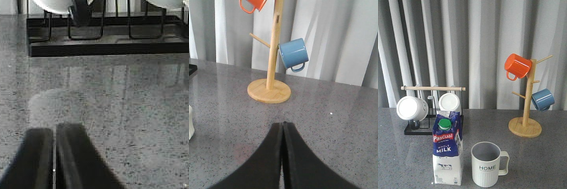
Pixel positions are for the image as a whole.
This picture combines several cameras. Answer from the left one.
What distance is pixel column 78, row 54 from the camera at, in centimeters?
58.4cm
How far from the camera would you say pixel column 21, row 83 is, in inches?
19.8in
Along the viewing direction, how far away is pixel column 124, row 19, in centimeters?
70.3cm
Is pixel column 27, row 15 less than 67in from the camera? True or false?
True
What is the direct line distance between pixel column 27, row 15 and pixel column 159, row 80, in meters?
0.258m
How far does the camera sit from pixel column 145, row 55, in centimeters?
58.9cm
